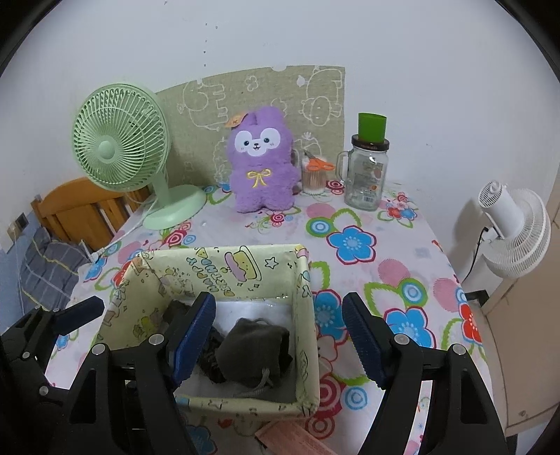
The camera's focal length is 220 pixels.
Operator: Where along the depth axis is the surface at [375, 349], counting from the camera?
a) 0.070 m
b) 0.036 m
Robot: a
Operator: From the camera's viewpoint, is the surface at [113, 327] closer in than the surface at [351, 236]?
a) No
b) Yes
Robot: b
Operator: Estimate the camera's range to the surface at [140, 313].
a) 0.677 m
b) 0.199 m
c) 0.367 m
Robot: b
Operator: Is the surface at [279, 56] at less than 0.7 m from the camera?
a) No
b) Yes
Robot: b
